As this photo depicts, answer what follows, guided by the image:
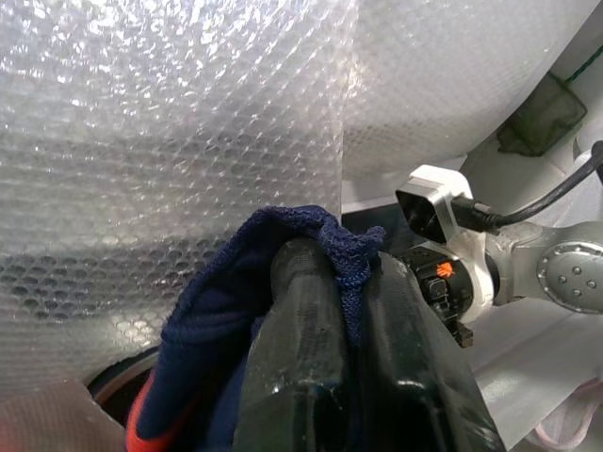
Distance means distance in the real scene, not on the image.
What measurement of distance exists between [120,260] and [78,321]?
0.057 metres

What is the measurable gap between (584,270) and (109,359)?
305mm

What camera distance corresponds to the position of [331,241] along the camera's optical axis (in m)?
0.079

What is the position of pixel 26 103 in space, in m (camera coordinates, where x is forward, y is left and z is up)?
(0.144, 0.110, 0.047)

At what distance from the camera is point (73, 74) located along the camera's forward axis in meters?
0.146

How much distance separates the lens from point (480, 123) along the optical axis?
367 mm

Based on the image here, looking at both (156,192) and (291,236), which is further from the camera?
(156,192)

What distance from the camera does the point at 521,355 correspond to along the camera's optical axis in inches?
17.51

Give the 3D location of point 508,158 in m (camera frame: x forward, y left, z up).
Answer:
(0.514, -0.261, 0.090)

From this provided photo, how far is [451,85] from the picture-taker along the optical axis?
296 millimetres

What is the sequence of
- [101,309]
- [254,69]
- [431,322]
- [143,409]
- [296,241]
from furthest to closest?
[101,309] → [254,69] → [143,409] → [296,241] → [431,322]

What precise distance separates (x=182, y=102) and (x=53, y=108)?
50 mm

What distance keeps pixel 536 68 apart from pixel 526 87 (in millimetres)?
22

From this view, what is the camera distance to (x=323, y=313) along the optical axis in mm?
65

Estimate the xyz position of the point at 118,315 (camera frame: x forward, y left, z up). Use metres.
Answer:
(0.234, 0.120, -0.056)

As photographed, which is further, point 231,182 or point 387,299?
point 231,182

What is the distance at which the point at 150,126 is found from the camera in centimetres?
17.0

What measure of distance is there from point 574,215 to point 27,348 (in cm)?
48.4

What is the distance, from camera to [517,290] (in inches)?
10.51

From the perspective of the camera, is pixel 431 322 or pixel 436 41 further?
pixel 436 41

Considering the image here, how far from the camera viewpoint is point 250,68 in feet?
0.570

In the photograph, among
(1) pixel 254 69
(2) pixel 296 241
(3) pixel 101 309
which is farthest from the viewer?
(3) pixel 101 309

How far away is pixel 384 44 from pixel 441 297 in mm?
163
